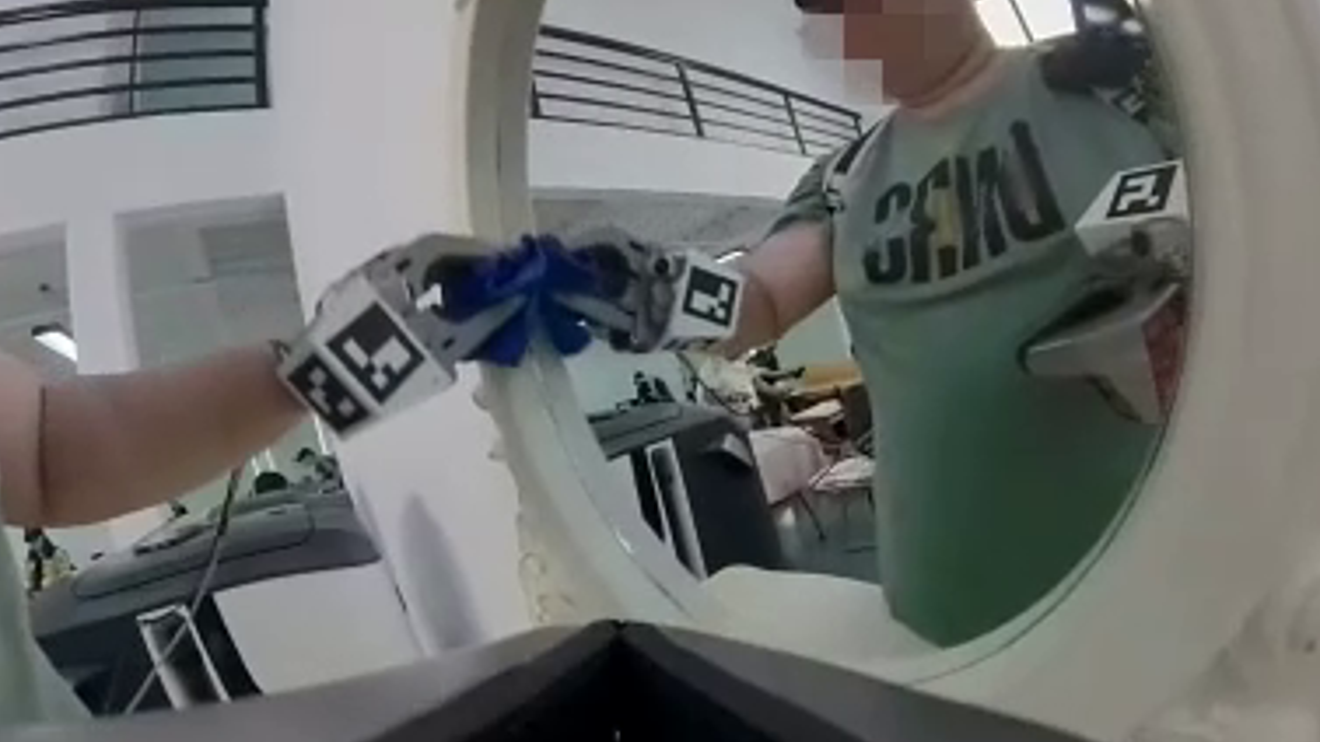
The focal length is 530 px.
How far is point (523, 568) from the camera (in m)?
0.522
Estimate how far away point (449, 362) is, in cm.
39.4
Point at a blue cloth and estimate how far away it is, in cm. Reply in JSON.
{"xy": [533, 271], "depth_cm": 42.0}
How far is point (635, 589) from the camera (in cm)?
39.6
